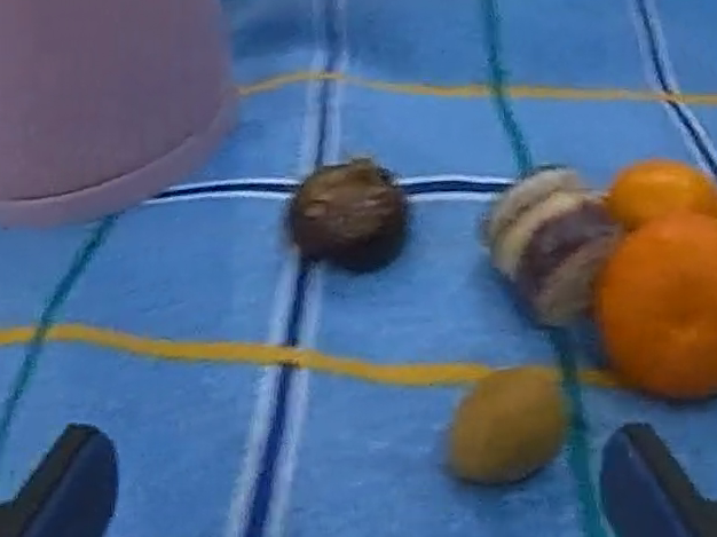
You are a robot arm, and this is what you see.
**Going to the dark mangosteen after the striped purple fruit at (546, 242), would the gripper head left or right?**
left

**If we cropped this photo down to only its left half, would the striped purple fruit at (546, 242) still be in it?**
no

